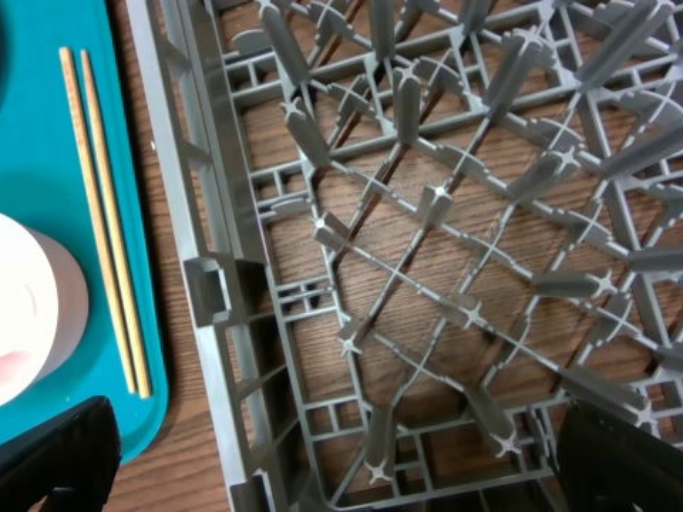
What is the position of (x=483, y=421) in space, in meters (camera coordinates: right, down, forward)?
(0.062, 0.072, 0.202)

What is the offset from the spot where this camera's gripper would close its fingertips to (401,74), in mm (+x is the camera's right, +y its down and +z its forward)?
(27, -110, 97)

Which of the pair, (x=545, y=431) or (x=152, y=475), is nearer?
(x=545, y=431)

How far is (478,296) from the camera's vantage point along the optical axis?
270 millimetres

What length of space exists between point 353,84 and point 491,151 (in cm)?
9.1

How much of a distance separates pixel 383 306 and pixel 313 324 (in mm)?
44

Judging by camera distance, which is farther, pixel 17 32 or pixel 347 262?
pixel 17 32

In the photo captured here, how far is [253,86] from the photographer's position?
283 mm

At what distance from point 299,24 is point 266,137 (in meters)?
0.074

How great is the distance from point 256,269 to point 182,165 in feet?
0.289

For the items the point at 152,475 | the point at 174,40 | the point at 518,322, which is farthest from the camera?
the point at 152,475

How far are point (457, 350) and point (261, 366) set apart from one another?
0.115m

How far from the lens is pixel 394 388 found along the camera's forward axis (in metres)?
0.276

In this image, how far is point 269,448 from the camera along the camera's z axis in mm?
213

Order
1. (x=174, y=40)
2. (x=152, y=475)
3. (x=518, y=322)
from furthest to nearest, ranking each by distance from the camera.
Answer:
1. (x=152, y=475)
2. (x=518, y=322)
3. (x=174, y=40)

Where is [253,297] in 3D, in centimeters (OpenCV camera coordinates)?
(-5.1, 2.4, 26.9)

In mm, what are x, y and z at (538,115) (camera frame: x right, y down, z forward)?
(115, -82, 269)

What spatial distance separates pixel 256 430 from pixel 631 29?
0.248m

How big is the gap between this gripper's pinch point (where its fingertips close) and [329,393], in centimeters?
19.1

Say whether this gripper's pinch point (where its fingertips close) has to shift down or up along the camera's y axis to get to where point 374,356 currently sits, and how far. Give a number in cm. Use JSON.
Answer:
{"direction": "down", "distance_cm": 2.6}

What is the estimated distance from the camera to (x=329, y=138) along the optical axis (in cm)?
27.4

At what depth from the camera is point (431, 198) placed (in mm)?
199

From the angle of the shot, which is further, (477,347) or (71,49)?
(71,49)

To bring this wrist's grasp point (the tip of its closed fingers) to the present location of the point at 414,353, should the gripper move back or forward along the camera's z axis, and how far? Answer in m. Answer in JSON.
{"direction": "forward", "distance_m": 0.177}

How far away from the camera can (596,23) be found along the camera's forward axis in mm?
260

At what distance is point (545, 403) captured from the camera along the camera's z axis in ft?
0.838

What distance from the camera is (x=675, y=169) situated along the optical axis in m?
0.257
